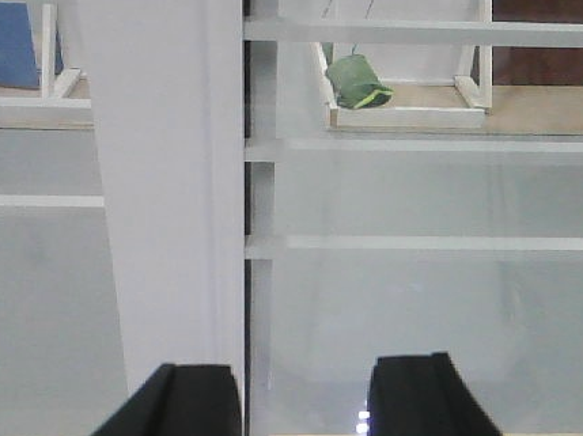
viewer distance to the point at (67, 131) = 16 inches
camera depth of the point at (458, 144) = 15 inches
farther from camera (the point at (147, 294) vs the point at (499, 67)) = the point at (147, 294)
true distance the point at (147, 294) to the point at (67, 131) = 4 inches
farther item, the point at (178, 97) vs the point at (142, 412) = the point at (178, 97)
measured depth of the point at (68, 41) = 15 inches
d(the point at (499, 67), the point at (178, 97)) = 7 inches
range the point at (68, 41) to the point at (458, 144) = 9 inches
